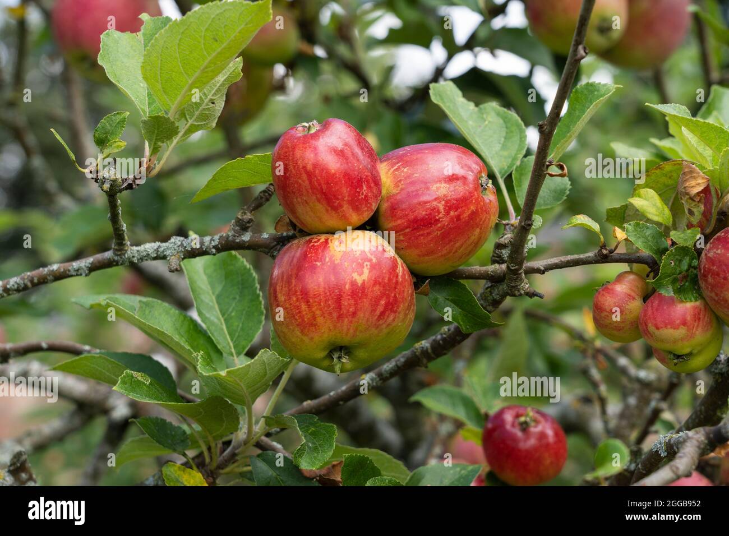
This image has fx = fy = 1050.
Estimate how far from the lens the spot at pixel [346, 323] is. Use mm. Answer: 473 mm
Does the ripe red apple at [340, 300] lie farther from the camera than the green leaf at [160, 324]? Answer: No
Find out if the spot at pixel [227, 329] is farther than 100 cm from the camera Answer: No
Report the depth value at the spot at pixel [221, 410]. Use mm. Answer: 531 mm
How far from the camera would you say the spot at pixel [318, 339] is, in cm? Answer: 47.6 cm
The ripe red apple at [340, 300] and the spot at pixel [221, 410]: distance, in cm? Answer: 10.3 cm
